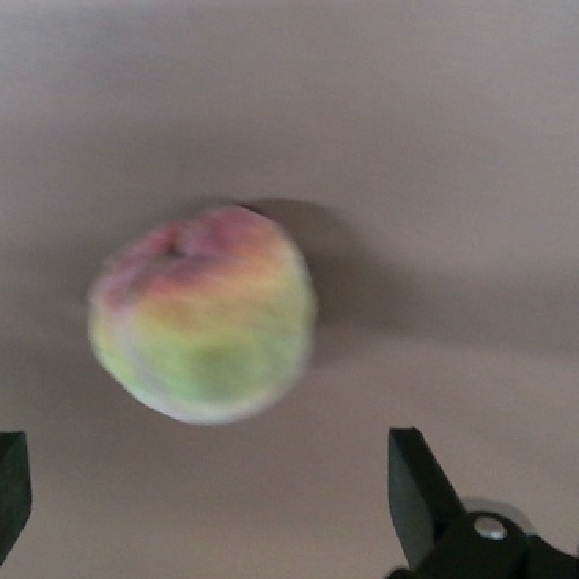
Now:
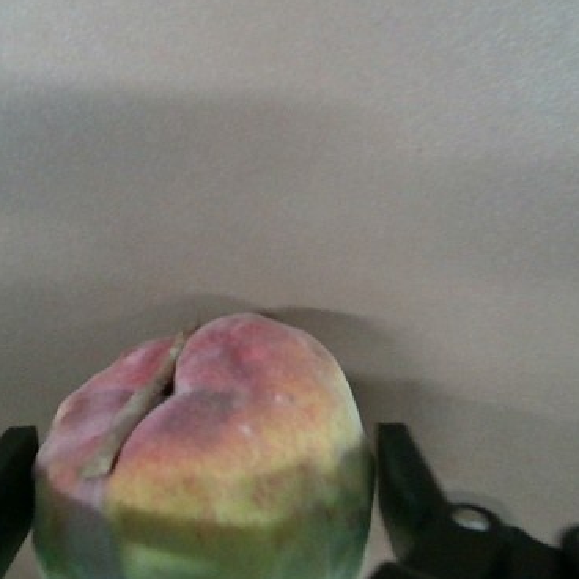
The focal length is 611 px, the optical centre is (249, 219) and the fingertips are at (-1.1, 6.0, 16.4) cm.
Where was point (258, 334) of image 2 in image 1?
[235, 220]
